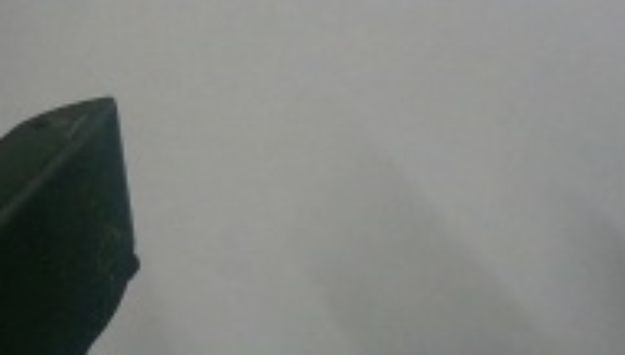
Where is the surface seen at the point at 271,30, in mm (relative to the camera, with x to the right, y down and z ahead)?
(-10, -37, 179)

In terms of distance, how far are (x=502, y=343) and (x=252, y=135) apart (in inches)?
2.89

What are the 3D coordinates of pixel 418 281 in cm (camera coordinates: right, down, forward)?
(2.0, 1.9, 13.0)

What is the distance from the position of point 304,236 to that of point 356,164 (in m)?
0.019

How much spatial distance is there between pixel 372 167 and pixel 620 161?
0.160 feet

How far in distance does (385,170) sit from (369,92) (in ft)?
0.071

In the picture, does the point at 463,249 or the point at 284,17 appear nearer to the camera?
the point at 463,249

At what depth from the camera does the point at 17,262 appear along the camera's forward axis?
2.89 inches

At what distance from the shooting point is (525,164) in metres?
0.136

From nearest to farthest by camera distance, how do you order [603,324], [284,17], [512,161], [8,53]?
1. [603,324]
2. [512,161]
3. [284,17]
4. [8,53]

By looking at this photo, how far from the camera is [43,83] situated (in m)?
0.197

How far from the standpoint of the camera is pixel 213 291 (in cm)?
14.4

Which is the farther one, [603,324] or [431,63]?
[431,63]

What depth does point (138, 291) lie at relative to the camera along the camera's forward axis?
15.0 cm

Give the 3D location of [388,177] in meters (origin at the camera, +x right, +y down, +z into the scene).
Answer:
(0.016, 0.000, 0.144)

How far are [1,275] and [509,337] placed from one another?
0.082 metres

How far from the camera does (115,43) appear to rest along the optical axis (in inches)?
7.73

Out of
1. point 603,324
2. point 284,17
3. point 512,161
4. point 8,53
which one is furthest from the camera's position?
point 8,53

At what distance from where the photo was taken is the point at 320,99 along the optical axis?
162mm

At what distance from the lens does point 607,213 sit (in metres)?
0.125

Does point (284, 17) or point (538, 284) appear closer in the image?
point (538, 284)

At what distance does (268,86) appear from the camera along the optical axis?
169 millimetres

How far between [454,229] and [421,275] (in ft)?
0.036
